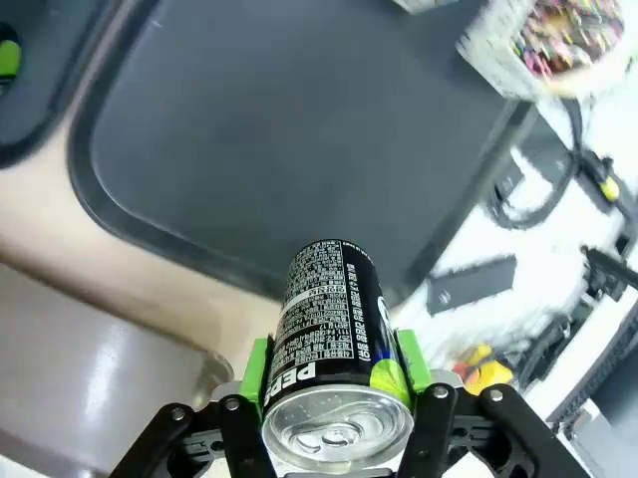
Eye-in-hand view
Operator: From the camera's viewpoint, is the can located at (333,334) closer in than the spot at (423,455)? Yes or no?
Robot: No
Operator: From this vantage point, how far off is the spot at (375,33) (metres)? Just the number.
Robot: 0.194
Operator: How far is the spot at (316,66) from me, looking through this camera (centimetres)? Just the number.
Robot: 19.6
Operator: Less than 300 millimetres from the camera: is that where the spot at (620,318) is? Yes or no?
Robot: No
